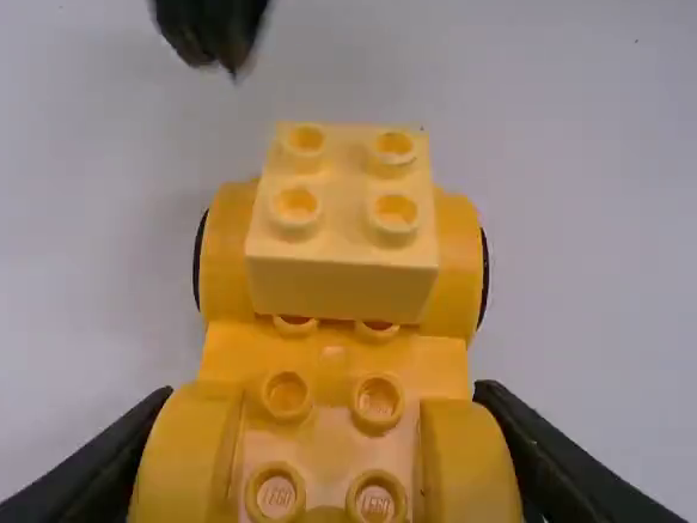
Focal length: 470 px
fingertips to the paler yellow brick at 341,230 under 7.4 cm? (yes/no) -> Yes
